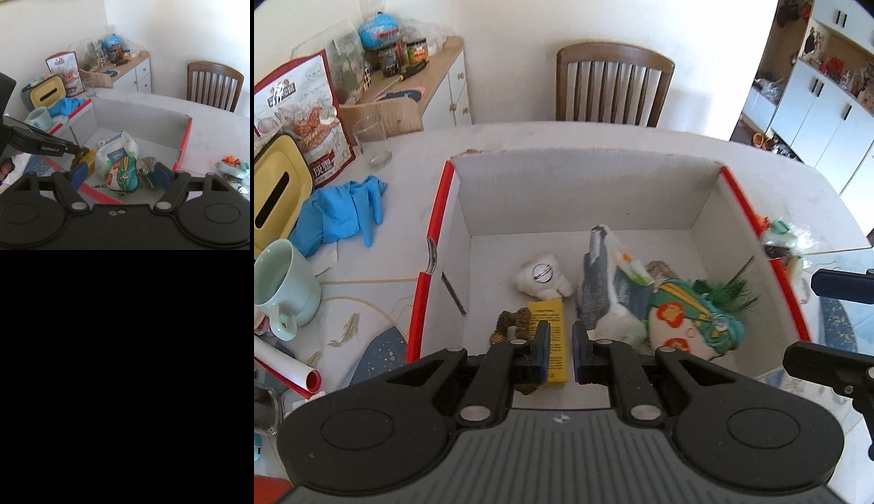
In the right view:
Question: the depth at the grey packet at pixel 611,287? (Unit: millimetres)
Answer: 210 mm

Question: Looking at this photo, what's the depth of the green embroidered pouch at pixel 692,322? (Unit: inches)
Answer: 7.6 in

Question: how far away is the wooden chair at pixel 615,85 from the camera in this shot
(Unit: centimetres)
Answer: 97.2 cm

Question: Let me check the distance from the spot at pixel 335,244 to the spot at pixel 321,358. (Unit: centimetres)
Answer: 15.5 cm

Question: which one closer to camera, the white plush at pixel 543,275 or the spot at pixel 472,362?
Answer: the spot at pixel 472,362

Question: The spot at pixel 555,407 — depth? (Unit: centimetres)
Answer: 22.7 cm

